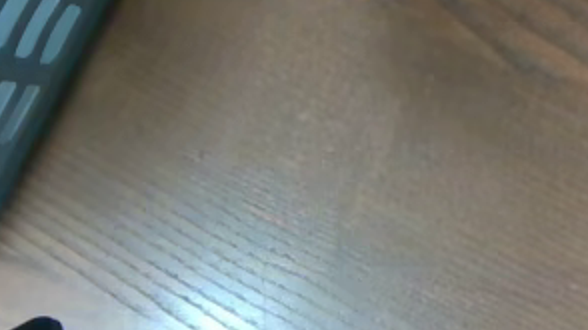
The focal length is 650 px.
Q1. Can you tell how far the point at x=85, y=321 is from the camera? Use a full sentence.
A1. From the lens, the point at x=85, y=321 is about 32.7 cm away.

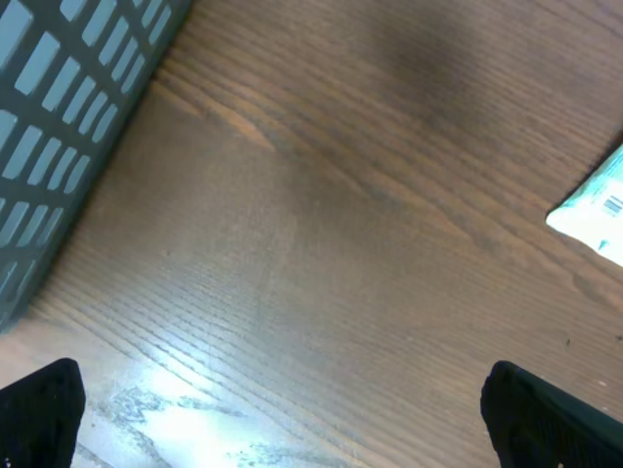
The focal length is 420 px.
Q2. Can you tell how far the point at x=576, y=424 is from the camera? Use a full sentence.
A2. From the lens, the point at x=576, y=424 is about 7.0 cm away.

